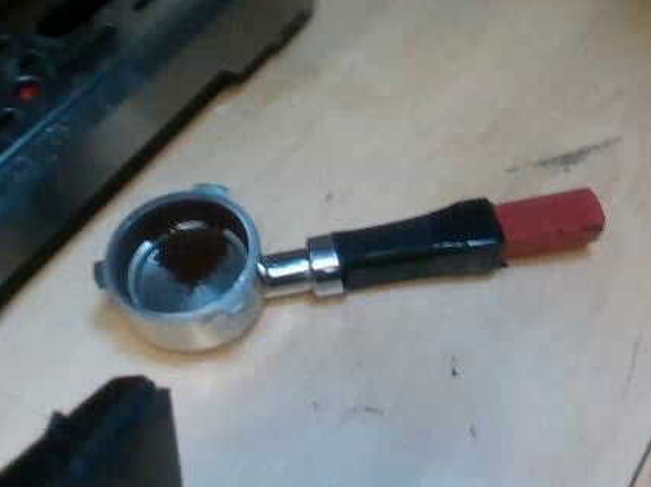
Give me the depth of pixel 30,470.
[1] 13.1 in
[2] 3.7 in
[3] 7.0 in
[2] 3.7 in
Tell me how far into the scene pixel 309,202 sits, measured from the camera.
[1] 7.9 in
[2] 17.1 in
[2] 17.1 in
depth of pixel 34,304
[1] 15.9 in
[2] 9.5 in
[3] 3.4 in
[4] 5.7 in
[1] 15.9 in
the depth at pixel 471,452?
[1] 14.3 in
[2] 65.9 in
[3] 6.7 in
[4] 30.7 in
[1] 14.3 in
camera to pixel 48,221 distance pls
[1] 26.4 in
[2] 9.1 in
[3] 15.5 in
[3] 15.5 in
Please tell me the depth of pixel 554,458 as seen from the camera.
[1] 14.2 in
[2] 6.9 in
[1] 14.2 in
